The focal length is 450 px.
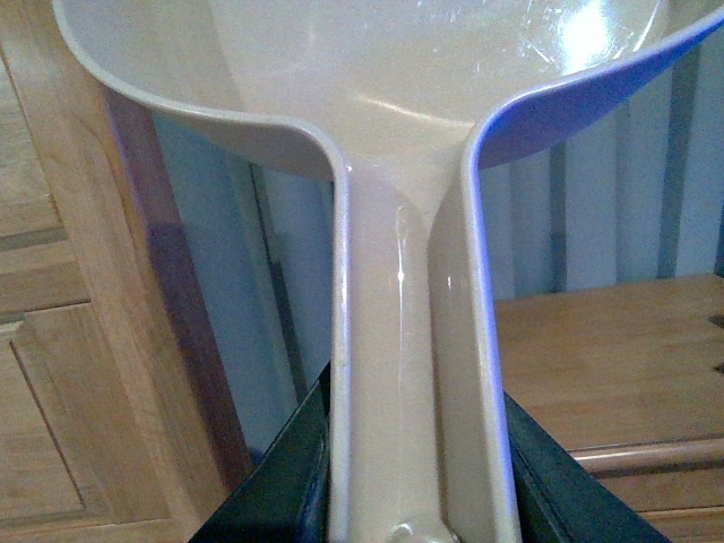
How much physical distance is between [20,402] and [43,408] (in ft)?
0.060

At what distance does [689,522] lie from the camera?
478 mm

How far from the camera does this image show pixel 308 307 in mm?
795

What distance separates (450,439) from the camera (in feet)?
0.270

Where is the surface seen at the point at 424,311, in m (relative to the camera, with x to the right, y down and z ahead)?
(0.014, 0.007, 0.097)

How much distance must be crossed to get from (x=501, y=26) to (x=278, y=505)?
183 millimetres

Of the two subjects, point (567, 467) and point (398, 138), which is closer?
point (567, 467)

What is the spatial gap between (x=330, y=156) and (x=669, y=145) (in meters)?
0.838

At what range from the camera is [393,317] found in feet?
0.312

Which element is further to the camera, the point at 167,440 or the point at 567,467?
the point at 167,440

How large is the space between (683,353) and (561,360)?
0.489ft

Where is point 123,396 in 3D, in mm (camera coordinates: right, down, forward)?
(-190, 95, 358)

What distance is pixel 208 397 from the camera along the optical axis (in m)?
0.383

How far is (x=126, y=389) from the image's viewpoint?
0.354 meters

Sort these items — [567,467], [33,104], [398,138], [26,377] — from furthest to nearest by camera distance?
[26,377]
[33,104]
[398,138]
[567,467]

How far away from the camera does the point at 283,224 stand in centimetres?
75.0

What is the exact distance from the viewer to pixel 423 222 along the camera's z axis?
4.15 inches

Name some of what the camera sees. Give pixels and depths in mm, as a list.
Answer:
- beige dustpan [386, 78]: 177 mm
- wooden cabinet [58, 339]: 345 mm
